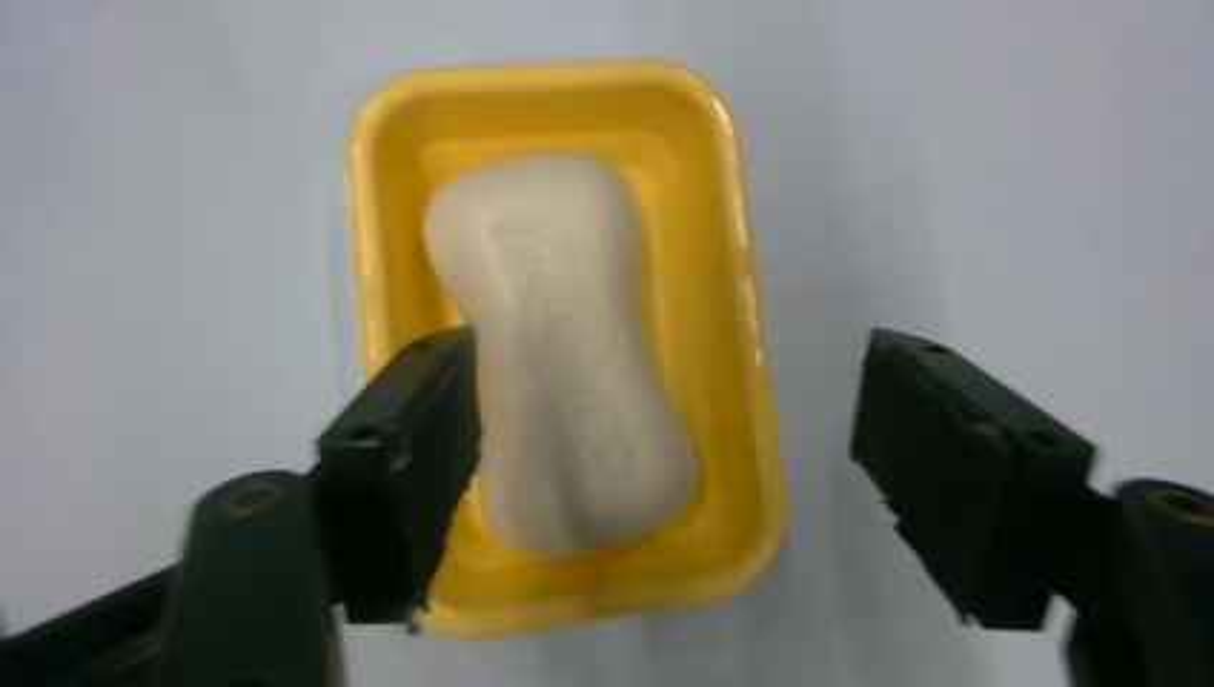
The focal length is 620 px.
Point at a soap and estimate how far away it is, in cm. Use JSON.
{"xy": [565, 350], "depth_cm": 13.5}
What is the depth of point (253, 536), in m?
0.060
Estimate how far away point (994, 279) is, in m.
0.198
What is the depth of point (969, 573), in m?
0.076
